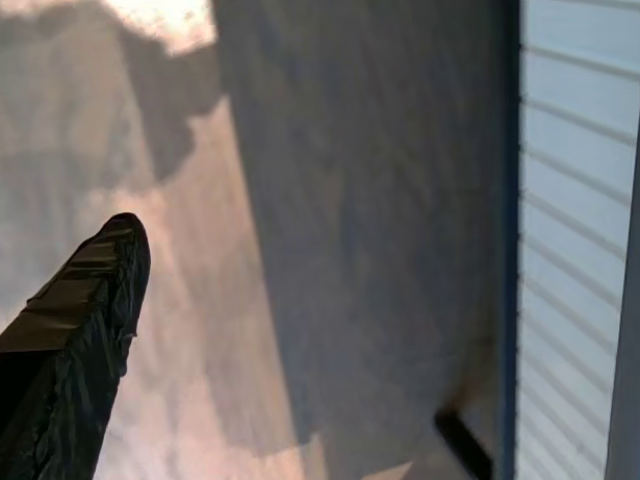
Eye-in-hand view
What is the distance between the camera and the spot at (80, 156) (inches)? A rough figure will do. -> Maybe 14 inches.
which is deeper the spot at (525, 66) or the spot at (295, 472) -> The spot at (295, 472) is deeper.
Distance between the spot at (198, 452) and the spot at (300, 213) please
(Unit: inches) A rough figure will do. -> My estimate is 7 inches.
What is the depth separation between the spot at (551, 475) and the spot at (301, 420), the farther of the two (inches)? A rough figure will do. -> Something like 5 inches.
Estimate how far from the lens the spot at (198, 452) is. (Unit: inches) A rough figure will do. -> About 17 inches from the camera.
